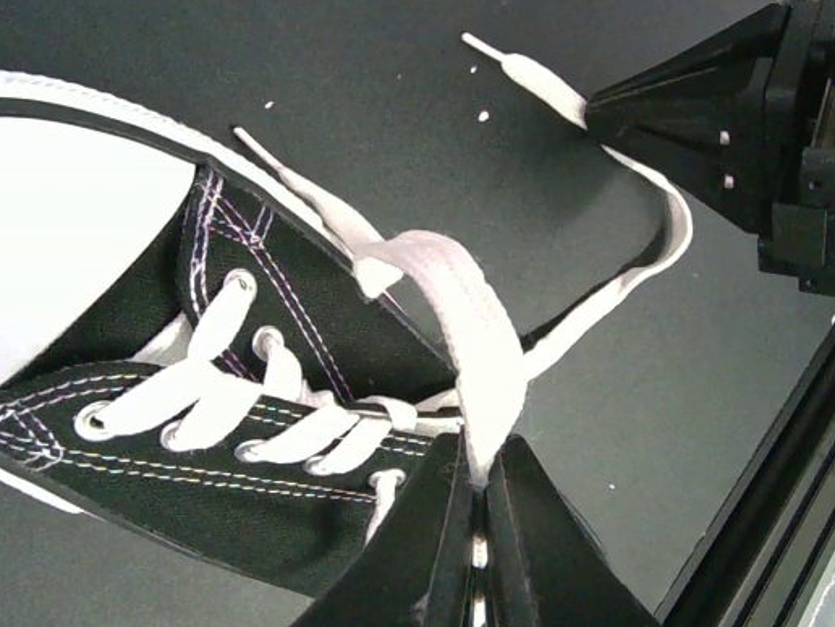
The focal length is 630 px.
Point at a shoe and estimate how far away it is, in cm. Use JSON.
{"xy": [193, 366], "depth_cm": 13.6}
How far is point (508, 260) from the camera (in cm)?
24.0
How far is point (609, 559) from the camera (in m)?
0.266
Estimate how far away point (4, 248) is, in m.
0.122
